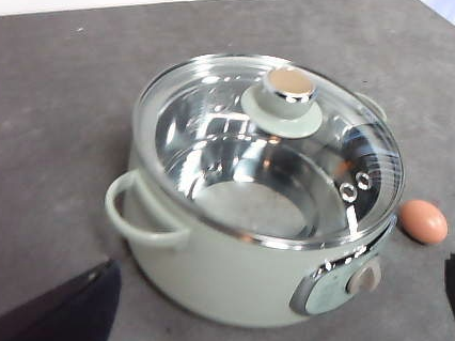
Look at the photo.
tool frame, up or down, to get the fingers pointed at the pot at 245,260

down

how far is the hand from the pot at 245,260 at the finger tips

8.6 in

